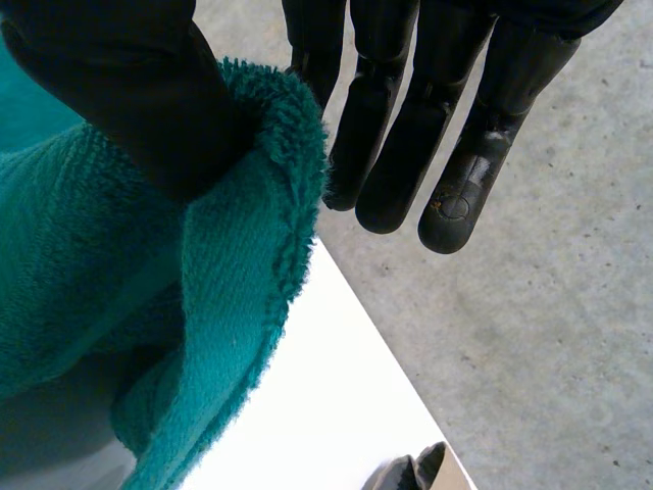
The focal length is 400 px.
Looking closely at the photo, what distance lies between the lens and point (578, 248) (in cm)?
61.1

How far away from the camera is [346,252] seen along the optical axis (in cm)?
76.2

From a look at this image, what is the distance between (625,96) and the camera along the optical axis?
584 mm

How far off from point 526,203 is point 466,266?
0.138m

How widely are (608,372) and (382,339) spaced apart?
1.142 feet

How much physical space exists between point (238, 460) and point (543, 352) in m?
0.522

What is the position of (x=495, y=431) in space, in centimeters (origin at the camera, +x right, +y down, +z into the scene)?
(28.6, 31.5, 66.3)

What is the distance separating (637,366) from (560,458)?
18.5cm

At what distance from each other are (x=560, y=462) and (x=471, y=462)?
134 mm

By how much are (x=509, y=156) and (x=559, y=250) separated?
167mm

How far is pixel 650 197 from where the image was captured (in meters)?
0.574

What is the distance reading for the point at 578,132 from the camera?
23.95 inches

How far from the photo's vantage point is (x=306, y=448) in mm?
390

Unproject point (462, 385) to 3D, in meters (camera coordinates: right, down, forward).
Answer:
(0.238, 0.245, 0.682)

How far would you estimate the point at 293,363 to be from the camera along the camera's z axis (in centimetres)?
45.8

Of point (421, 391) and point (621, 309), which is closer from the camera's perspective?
point (621, 309)

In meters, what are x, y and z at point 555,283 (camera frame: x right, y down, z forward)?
(0.364, 0.065, 0.625)

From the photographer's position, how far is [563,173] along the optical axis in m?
0.617

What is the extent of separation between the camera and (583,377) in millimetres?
612
